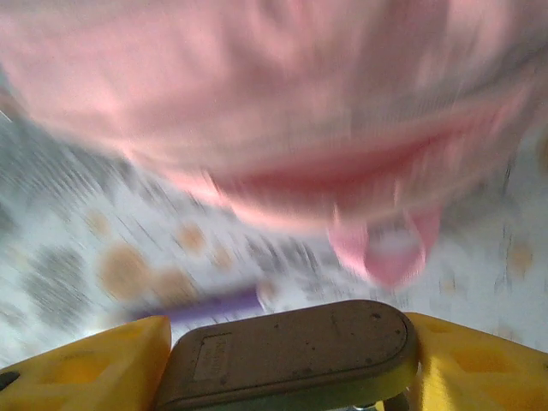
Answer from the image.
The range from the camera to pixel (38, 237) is 25.3cm.
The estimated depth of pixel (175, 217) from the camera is 23.0cm.
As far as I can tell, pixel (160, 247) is 23.2cm from the camera.
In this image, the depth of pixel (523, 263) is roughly 18.6cm.
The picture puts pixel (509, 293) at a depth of 18.7cm.
